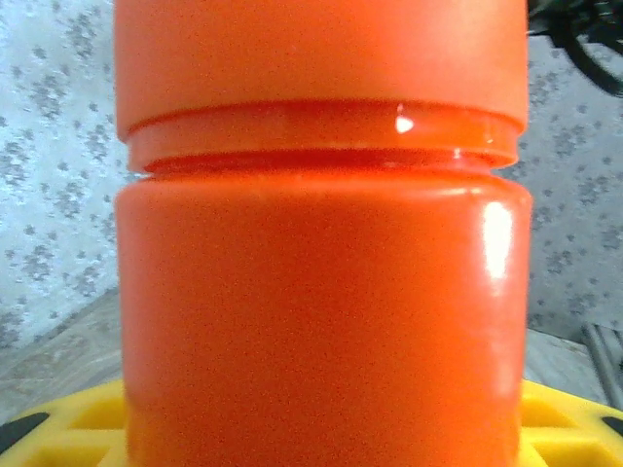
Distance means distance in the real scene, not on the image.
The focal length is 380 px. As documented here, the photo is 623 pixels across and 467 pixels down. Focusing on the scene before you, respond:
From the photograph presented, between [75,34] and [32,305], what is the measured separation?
34.0cm

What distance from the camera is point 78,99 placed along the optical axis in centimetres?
47.5

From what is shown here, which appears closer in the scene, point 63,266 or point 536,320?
point 63,266

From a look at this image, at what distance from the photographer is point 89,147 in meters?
0.507

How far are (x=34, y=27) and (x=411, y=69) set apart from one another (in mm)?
523

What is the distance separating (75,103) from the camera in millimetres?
472

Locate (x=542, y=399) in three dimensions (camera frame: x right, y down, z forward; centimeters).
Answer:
(4.0, 3.0, 6.7)

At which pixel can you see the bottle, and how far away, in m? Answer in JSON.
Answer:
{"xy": [322, 293], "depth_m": 0.044}

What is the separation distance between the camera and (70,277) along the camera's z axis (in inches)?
20.74

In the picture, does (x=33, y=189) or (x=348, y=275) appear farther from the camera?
(x=33, y=189)

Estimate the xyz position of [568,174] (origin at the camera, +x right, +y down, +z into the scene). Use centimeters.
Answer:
(38.6, -9.1, 57.8)

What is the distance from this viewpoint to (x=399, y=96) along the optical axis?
0.045 metres

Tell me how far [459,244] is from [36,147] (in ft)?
1.752

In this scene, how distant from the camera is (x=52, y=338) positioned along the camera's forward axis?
502 mm

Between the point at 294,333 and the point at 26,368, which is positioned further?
the point at 26,368

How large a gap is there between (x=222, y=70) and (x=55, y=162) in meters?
0.529

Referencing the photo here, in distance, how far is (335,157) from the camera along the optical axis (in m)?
0.046

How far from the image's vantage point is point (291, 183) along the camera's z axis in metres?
0.044
